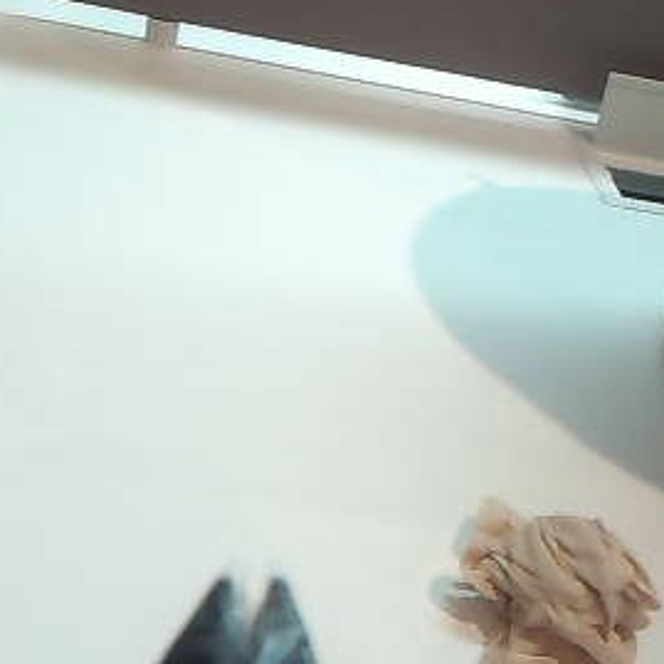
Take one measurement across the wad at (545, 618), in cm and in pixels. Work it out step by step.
True span ≈ 6.1 cm
Opposite edges: (442, 601), (639, 634)
Span in pixels = √((639 - 442)² + (634 - 601)²) = 200 px
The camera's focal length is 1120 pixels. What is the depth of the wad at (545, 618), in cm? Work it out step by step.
Distance from the camera = focal length · true span / span in pixels = 1120 · 6.1 / 200 = 34.2 cm
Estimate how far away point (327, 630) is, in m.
0.336
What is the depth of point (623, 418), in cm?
47.7
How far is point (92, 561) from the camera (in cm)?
34.2
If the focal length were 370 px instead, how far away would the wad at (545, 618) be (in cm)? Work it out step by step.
Distance from the camera = focal length · true span / span in pixels = 370 · 6.1 / 200 = 11.3 cm
